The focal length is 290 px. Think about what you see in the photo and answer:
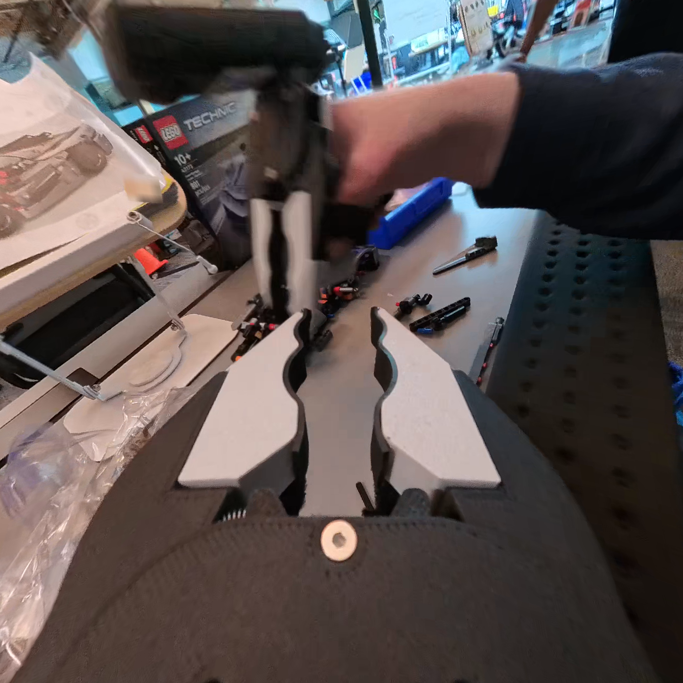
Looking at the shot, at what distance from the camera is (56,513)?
26.4 cm

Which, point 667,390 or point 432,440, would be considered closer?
point 432,440

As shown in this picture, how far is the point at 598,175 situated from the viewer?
0.20 meters

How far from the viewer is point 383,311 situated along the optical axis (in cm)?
12.7

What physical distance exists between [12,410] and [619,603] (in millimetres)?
708

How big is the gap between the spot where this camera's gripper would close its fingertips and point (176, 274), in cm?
335.7

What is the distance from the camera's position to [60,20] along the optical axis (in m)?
4.54

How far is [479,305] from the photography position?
0.30 meters

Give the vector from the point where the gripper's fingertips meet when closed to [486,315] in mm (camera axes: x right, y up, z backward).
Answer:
(147, 11, -138)

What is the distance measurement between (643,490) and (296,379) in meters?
0.19

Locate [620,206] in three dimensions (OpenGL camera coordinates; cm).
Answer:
(21.3, 10.3, -21.8)

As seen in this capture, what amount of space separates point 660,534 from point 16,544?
48.1 cm

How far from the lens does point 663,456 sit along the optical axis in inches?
6.04

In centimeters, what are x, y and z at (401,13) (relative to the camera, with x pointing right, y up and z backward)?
(82.9, 456.3, -398.5)

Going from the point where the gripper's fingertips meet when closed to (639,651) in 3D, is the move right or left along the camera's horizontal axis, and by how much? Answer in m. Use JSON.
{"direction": "right", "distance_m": 0.043}

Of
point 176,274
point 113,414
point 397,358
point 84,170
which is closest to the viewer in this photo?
point 397,358

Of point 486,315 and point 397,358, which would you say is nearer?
point 397,358

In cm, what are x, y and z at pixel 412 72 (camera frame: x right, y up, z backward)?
(108.0, 410.2, -436.2)

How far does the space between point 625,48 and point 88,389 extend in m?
2.04

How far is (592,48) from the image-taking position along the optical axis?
4.329 feet

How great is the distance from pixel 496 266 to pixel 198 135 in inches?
20.60

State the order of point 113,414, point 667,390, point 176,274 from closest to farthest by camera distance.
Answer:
point 667,390
point 113,414
point 176,274

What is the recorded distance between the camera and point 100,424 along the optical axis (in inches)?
13.89

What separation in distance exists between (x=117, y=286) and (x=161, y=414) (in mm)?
1161

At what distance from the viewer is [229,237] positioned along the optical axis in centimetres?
56.8

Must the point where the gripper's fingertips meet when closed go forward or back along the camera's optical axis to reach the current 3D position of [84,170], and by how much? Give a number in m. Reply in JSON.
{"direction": "forward", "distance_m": 0.151}

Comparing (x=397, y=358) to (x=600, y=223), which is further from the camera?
(x=600, y=223)
